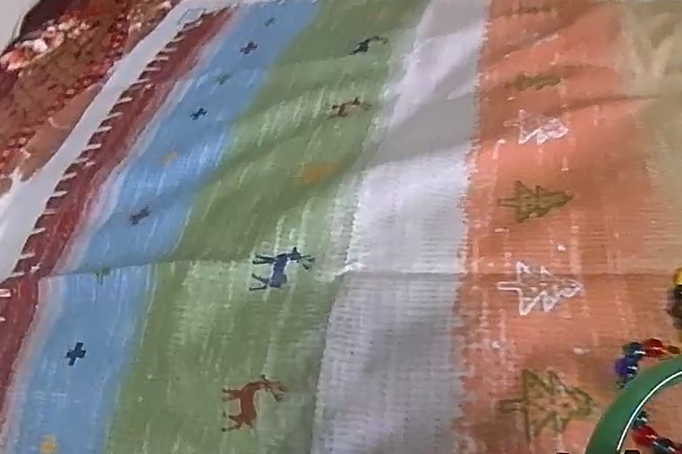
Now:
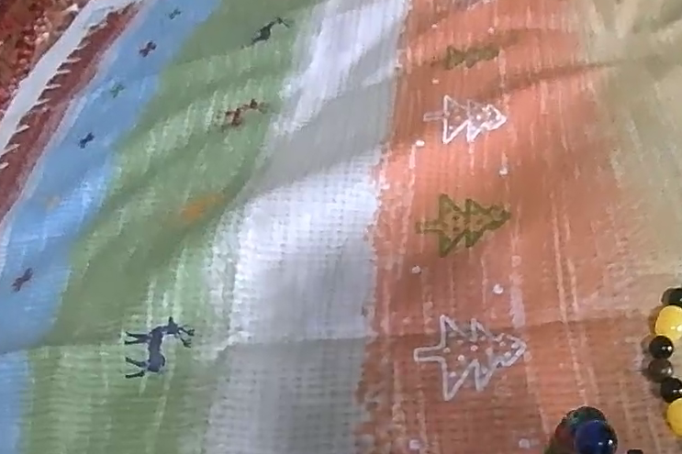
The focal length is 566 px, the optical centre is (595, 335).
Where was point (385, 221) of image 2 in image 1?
[473, 195]
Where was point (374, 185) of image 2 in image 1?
[465, 169]
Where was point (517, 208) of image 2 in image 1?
[575, 194]
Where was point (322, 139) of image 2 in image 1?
[420, 133]
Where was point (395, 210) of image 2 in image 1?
[481, 188]
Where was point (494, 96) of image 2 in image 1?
[558, 113]
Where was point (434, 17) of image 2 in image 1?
[506, 49]
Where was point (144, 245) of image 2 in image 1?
[267, 196]
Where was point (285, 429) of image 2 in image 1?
[394, 329]
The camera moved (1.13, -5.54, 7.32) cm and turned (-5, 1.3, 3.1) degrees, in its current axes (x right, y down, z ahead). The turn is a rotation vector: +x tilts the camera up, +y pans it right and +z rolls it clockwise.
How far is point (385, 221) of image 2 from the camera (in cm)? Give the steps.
In image 1: (473, 195)
Lens distortion: too large to triangulate
Depth by eye ~ 24.1 cm
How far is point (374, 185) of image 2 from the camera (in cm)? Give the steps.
In image 1: (465, 169)
Lens distortion: too large to triangulate
Depth by eye ~ 24.9 cm
